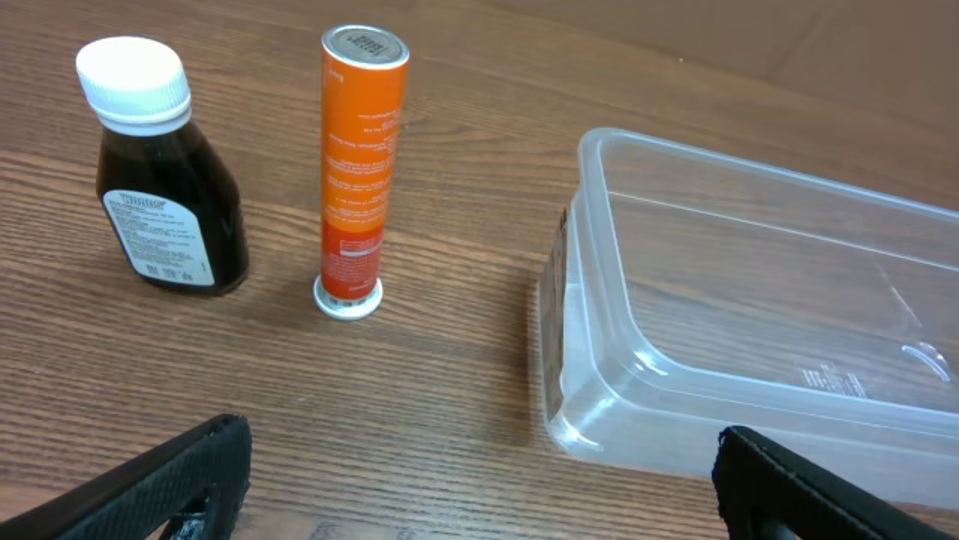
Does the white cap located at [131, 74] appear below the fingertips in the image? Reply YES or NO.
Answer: NO
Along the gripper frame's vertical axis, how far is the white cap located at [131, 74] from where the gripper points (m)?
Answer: Up 0.061 metres
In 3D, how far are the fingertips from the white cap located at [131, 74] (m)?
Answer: Roughly 0.160 metres
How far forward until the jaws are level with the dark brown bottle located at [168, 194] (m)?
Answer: Roughly 0.106 metres
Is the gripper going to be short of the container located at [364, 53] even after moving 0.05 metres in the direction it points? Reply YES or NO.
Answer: YES
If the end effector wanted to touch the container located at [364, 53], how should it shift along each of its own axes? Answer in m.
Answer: Left 0.036 metres; up 0.067 metres; forward 0.094 metres
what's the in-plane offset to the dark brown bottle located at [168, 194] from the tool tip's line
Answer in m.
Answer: Left 0.118 metres; up 0.018 metres
